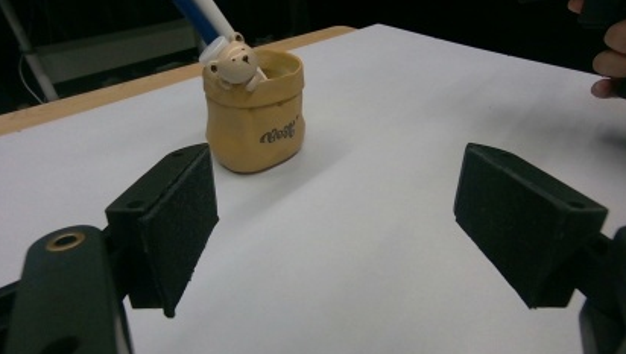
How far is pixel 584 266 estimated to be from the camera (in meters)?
0.072

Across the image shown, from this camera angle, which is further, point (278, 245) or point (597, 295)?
point (278, 245)

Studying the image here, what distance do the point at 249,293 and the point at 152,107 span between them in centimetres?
27.1

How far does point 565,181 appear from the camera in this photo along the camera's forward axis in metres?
0.276

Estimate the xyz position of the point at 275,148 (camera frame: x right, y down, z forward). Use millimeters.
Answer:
(-30, -23, 269)

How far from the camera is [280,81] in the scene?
0.796 feet

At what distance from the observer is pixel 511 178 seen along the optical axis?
8.5 centimetres

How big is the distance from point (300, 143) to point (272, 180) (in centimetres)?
4.4

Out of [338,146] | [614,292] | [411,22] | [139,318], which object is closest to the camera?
[614,292]

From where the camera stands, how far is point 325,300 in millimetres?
188

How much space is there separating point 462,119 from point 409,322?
0.837 ft

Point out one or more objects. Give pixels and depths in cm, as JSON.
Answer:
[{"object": "tan pen pot", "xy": [252, 111], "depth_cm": 24.4}]

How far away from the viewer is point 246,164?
0.873ft

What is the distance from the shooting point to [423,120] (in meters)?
0.353

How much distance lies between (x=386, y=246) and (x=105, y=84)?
6.006 ft

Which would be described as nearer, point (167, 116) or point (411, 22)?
point (167, 116)

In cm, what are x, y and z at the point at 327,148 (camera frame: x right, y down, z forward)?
(1.4, -2.7, 31.1)

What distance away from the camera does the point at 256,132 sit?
0.253m
